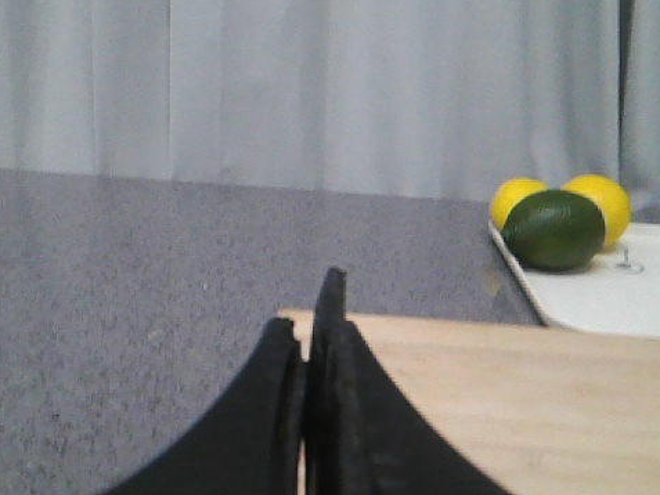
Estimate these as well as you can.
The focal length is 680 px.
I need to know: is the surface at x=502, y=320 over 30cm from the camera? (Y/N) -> Y
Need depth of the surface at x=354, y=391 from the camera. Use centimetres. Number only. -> 9.0
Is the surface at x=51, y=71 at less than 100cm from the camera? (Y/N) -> Y
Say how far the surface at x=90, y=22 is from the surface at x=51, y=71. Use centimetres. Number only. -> 7.4
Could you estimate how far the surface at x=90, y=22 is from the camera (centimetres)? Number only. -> 74.7
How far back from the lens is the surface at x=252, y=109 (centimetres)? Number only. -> 77.4
